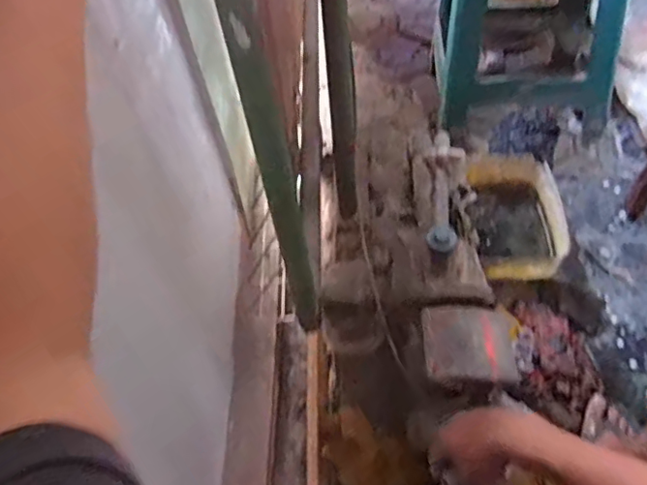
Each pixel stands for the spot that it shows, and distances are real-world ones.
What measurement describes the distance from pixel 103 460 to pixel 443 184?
2.786ft

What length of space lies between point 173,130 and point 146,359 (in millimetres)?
333

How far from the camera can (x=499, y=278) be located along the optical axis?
113.5cm

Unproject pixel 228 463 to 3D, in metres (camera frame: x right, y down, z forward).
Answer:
(-0.162, 0.376, 0.974)

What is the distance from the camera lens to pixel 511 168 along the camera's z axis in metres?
1.286

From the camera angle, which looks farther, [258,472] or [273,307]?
[273,307]

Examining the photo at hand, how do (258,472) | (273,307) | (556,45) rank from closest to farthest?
(258,472) → (273,307) → (556,45)

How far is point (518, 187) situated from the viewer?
4.181 feet

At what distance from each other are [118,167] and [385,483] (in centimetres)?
63.9

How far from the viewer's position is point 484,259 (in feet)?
3.806

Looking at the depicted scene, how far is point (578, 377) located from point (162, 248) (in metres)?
0.715

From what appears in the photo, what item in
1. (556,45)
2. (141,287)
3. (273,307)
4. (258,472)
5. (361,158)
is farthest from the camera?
(556,45)

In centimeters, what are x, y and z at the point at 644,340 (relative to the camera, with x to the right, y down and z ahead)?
(60.4, 18.4, 105.0)

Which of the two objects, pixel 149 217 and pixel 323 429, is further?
pixel 323 429

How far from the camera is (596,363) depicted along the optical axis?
1052mm

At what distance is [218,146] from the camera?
1038 millimetres

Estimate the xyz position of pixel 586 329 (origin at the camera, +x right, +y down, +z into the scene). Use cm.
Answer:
(50.2, 16.7, 106.9)

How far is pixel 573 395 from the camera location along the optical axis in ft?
3.099

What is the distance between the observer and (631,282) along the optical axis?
43.89 inches

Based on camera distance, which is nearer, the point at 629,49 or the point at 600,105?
the point at 600,105

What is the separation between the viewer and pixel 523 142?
1412 millimetres

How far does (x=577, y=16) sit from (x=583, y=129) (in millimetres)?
334

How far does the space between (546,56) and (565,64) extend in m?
0.056
